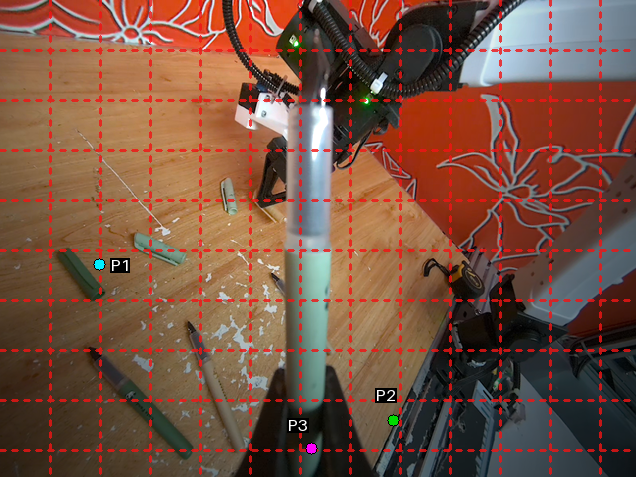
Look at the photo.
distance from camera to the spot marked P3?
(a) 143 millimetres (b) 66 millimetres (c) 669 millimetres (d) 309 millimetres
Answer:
b
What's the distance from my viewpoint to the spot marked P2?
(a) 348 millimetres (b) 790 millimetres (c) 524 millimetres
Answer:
a
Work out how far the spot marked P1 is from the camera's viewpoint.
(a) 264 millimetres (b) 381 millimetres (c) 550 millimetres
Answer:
a
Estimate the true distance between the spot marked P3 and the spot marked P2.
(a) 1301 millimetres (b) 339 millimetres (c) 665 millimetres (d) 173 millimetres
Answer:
b
